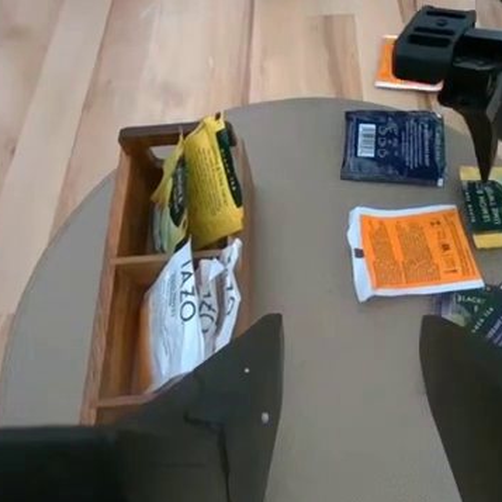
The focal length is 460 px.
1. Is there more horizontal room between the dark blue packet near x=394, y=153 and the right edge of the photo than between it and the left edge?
no
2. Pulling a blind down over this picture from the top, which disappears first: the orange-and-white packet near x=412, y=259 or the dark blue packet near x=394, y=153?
the dark blue packet
